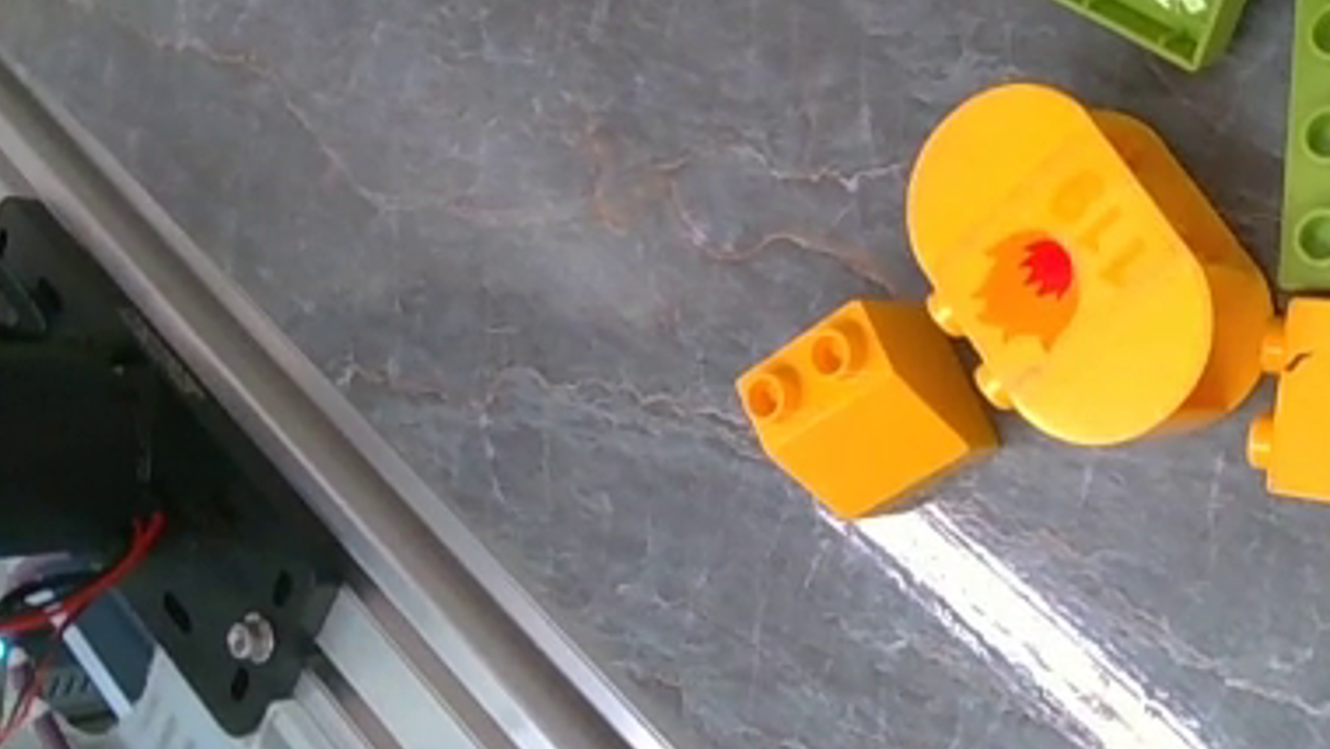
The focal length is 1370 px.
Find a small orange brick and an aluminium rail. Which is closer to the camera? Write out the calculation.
Small orange brick: pixel (869, 404), depth ~ 24.7 cm
Aluminium rail: pixel (425, 705), depth ~ 35.7 cm
Comparison: 24.7 < 35.7
Closer: small orange brick
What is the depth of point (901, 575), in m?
0.28
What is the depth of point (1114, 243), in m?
0.21
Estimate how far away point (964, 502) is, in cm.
26.7
